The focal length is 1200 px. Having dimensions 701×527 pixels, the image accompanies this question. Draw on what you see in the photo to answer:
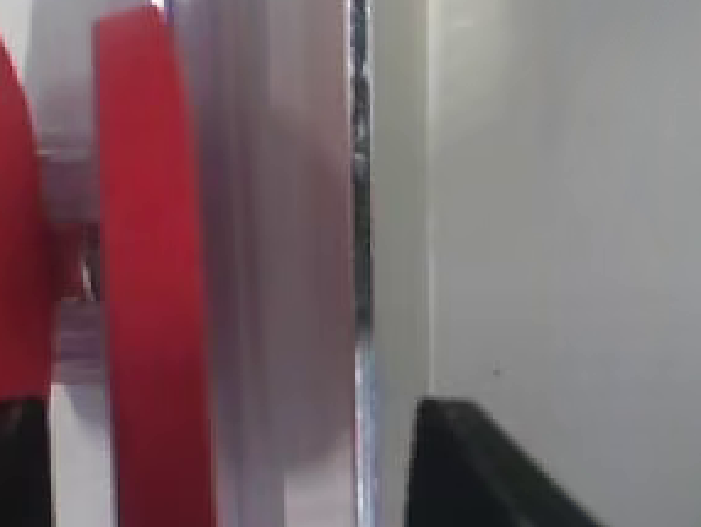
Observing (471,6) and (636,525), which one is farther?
(636,525)

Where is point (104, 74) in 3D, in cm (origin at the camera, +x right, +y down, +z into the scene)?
(-2.4, -1.9, 11.5)

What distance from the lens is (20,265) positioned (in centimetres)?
16.0

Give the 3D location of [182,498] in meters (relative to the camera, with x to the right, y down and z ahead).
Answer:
(-0.014, 0.020, 0.102)

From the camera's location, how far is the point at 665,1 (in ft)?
0.543

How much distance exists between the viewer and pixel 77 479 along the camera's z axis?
0.194m

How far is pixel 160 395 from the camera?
0.331 ft

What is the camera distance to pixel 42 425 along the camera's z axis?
0.363 ft

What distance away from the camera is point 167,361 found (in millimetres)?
101

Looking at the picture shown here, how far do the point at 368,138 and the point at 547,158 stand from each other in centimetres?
2.5

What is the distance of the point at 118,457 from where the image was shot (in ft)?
0.336

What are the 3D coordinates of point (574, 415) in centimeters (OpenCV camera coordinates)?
(3.3, 2.2, 18.4)

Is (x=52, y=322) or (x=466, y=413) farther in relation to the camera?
(x=52, y=322)

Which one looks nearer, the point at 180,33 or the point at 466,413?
the point at 466,413

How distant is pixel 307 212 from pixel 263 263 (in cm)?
1.0

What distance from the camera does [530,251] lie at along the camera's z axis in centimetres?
17.7

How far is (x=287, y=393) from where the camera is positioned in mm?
186

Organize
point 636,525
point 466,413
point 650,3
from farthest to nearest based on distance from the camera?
point 636,525 → point 650,3 → point 466,413

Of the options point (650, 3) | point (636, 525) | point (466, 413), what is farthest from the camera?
point (636, 525)

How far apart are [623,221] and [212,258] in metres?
0.059

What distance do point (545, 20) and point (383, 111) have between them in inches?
0.99

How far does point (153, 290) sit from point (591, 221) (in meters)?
0.089

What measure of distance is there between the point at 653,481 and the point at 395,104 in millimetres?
68
